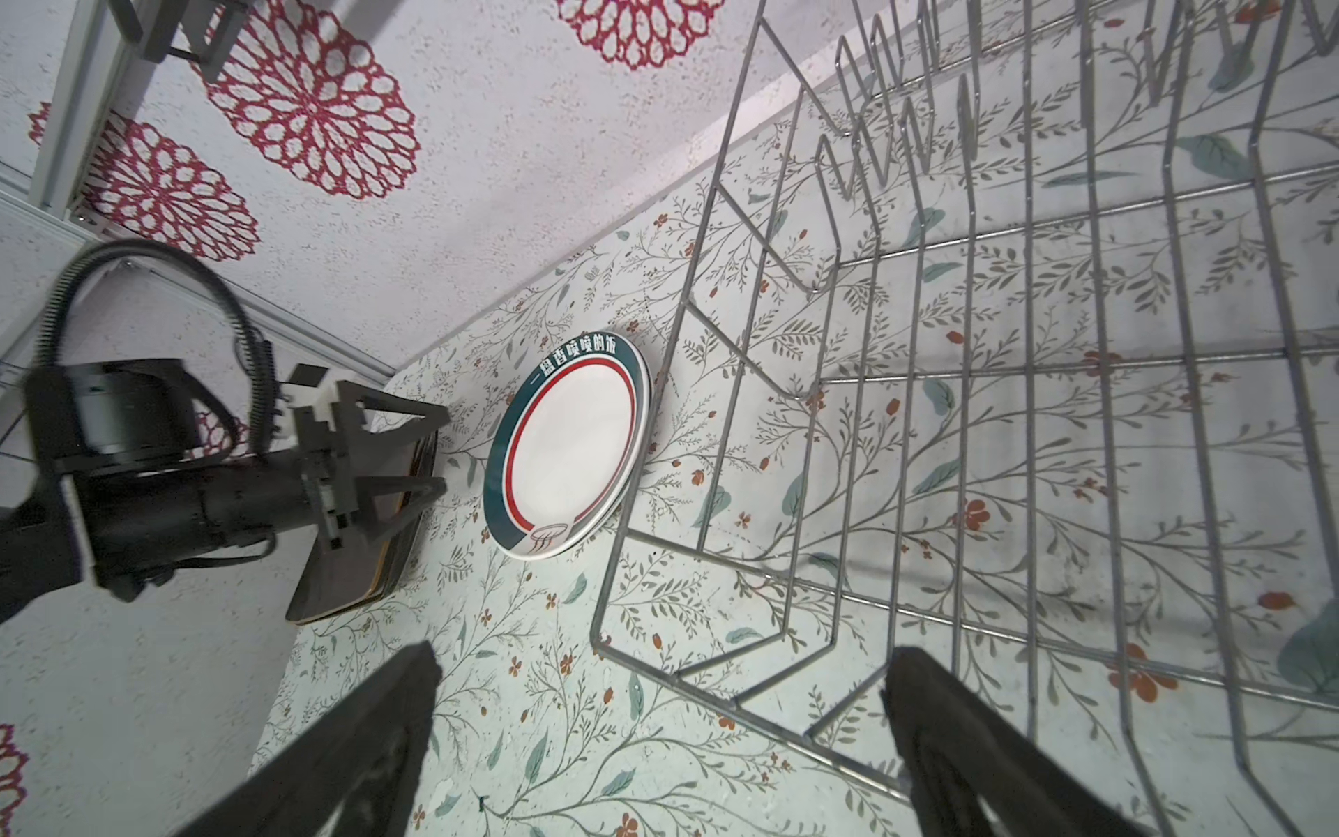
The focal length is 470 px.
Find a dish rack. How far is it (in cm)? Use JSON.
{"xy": [904, 129], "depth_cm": 35.5}
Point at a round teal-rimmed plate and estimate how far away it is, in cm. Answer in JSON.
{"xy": [569, 437], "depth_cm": 44.8}
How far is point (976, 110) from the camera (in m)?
0.322
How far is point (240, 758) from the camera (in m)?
0.602
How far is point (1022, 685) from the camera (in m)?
0.197
